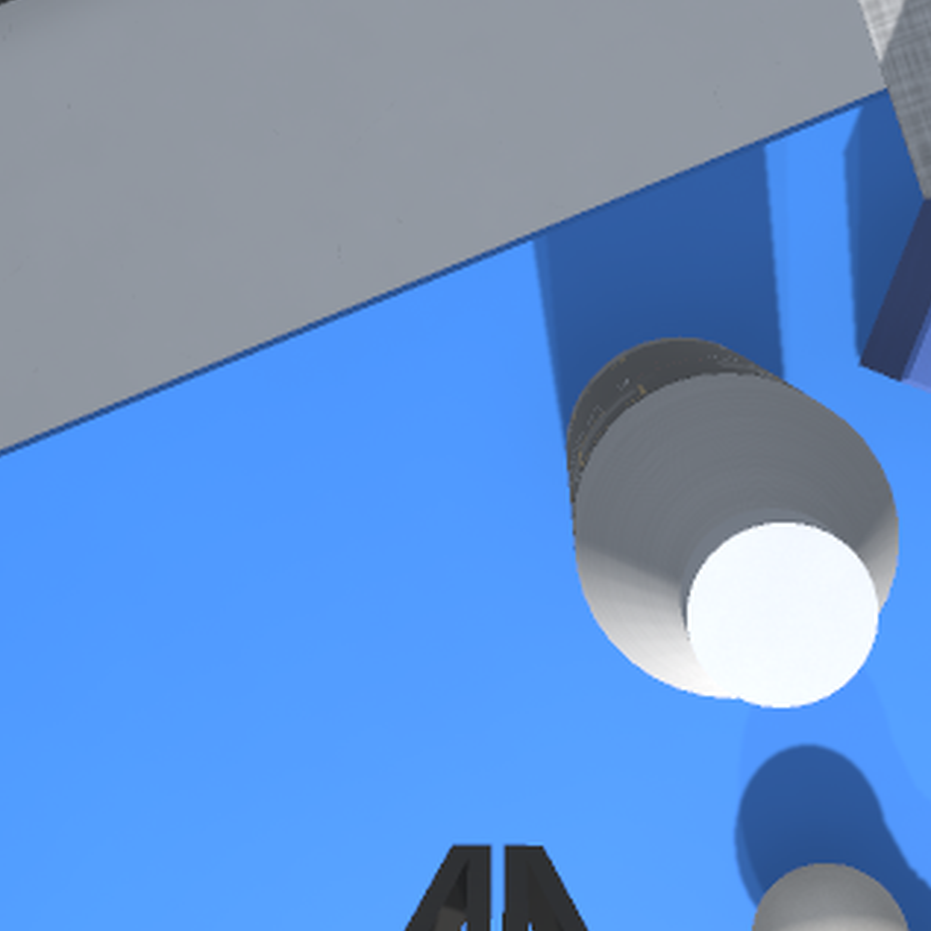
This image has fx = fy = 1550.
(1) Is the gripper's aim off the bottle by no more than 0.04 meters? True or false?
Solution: false
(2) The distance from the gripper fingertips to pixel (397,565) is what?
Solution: 0.320 meters
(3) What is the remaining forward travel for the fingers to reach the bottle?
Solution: 0.110 meters
